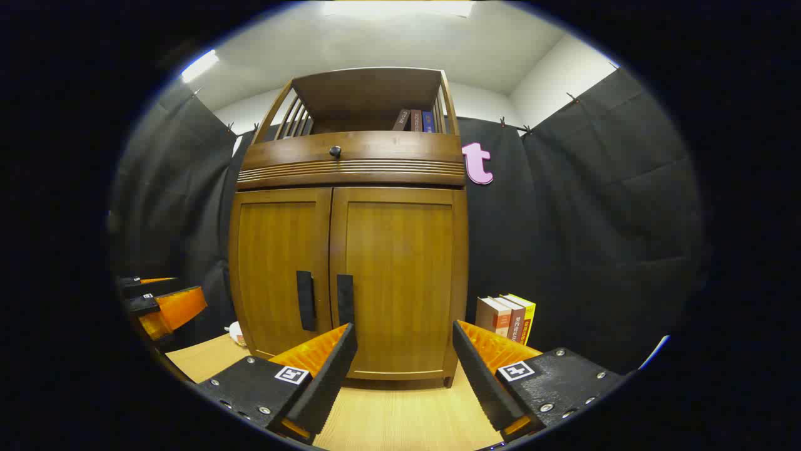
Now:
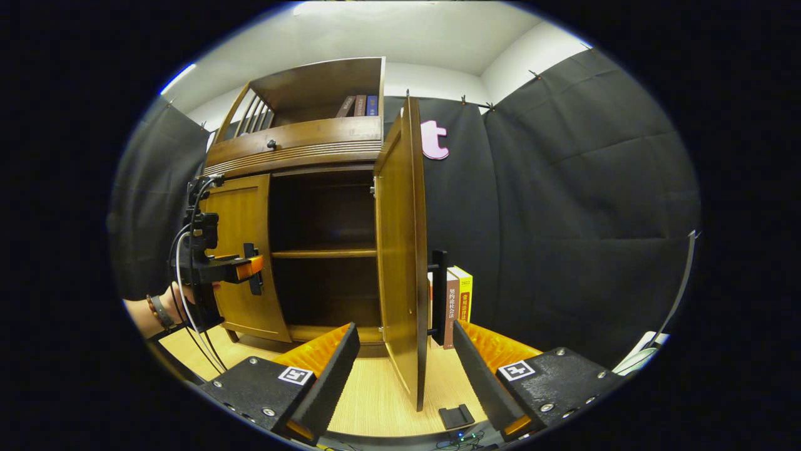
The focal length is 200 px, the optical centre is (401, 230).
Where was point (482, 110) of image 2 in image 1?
[520, 133]
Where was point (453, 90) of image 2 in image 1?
[487, 111]
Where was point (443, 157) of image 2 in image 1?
[488, 182]
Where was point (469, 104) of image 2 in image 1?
[508, 126]
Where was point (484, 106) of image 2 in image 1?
[521, 129]
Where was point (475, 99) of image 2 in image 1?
[513, 122]
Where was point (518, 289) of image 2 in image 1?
[554, 315]
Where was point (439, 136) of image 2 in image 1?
[483, 160]
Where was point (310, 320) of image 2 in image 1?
hidden
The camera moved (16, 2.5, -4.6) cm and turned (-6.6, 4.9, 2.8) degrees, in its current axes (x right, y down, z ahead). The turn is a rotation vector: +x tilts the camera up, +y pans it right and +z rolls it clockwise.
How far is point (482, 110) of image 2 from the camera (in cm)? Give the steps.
Same point in image 1: (520, 133)
Lens distortion: too large to triangulate
Depth by eye: about 123.9 cm
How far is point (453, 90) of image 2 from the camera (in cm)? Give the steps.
Same point in image 1: (487, 111)
Lens distortion: too large to triangulate
Depth by eye: about 125.8 cm
